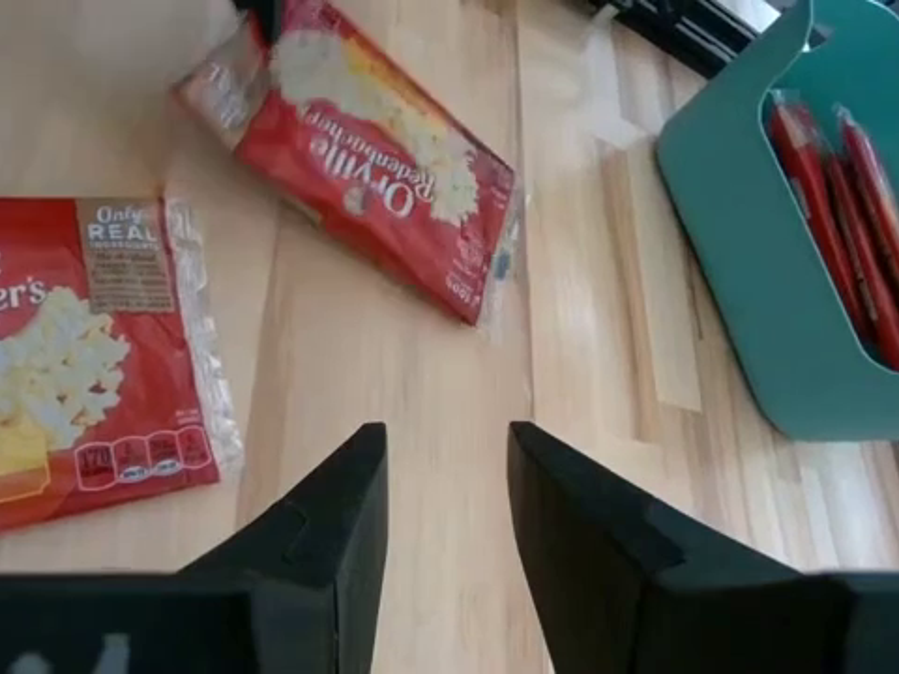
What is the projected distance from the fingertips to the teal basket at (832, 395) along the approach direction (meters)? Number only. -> 0.220
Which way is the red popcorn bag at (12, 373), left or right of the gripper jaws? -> left
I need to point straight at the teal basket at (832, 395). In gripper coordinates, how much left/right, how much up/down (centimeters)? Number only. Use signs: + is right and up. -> [24.2, -9.6]
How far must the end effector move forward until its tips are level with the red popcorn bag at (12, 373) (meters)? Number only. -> 0.067
